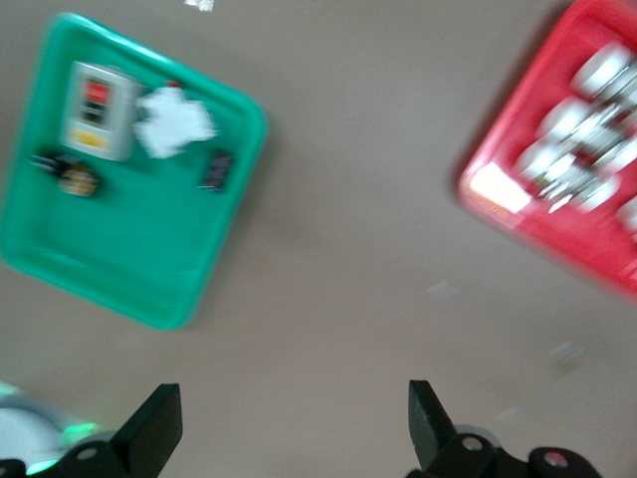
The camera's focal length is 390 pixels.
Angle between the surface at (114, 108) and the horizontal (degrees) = 7°
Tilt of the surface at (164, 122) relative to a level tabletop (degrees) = 3°
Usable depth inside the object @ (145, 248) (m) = 0.03 m
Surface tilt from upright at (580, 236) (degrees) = 89°
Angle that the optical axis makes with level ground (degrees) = 74°
